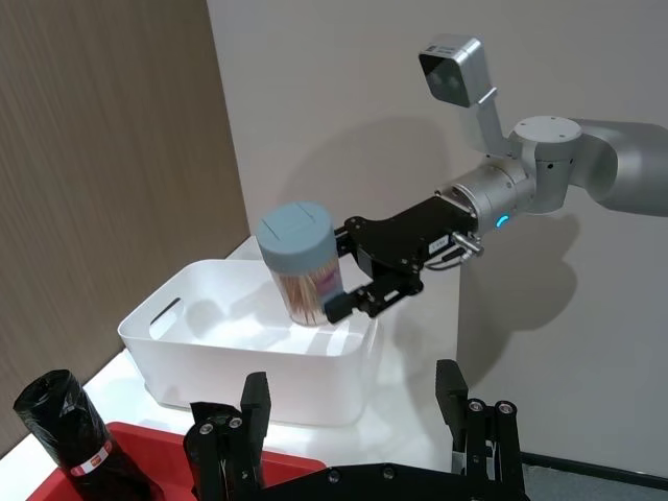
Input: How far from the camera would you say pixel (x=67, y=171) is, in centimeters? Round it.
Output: The camera is 53 centimeters from pixel (x=67, y=171).
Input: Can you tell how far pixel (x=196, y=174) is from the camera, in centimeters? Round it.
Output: Approximately 78 centimeters.
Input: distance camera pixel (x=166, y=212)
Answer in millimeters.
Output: Its depth is about 711 millimeters.
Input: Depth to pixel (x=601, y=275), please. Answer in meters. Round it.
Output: It's about 0.81 meters away.
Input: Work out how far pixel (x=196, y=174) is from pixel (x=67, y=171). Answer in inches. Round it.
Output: They're about 11 inches apart.
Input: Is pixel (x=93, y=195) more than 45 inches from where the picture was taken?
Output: No
